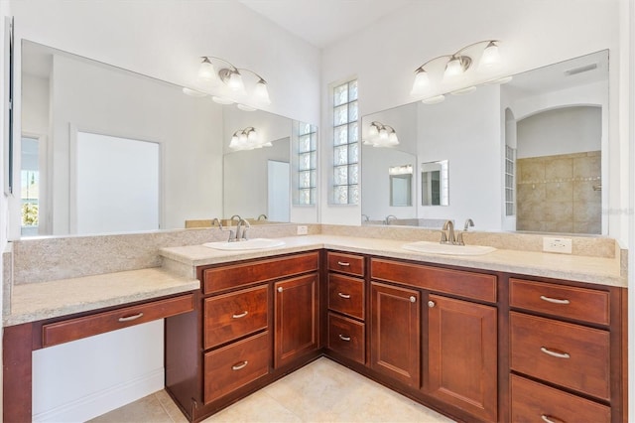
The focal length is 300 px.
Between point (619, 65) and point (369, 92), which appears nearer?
point (619, 65)

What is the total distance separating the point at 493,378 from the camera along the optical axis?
1510 millimetres

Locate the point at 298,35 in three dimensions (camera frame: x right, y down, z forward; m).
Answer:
(-0.18, -1.68, 2.88)

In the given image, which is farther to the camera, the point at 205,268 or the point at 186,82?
the point at 186,82

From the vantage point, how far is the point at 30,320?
1154 mm

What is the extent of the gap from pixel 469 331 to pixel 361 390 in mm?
823

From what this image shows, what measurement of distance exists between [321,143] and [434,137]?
45.9 inches

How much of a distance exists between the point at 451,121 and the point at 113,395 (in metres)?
2.85

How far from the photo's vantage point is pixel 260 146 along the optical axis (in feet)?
8.61

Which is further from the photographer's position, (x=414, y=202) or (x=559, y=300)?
(x=414, y=202)

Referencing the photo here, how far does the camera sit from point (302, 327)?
7.10 feet

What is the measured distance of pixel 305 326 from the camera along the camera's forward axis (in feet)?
7.17

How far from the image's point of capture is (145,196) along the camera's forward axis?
198 cm

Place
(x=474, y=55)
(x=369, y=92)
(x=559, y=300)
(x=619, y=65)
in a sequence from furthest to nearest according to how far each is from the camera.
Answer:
(x=369, y=92) → (x=474, y=55) → (x=619, y=65) → (x=559, y=300)

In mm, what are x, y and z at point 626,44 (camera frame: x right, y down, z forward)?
(1300, -703, 1270)

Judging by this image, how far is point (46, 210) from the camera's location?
5.23 feet

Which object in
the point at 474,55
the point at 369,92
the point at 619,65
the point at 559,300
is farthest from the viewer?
the point at 369,92

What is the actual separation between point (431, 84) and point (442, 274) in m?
1.51

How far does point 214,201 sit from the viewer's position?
7.58 feet

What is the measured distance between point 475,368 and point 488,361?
8 cm

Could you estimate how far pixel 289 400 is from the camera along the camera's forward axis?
72.7 inches

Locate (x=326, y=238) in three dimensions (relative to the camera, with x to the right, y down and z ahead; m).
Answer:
(0.08, 0.24, 2.63)

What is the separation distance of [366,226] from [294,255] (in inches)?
35.3
